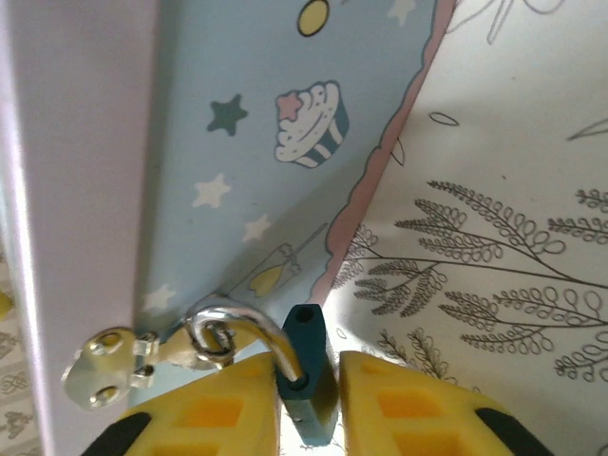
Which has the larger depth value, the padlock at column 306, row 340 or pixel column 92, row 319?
padlock at column 306, row 340

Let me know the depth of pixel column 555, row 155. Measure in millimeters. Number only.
65

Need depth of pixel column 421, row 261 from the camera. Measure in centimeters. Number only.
8.9

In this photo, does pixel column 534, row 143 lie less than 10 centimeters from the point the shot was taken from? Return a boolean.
true

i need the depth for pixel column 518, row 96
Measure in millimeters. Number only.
68

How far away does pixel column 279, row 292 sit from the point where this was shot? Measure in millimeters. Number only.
95

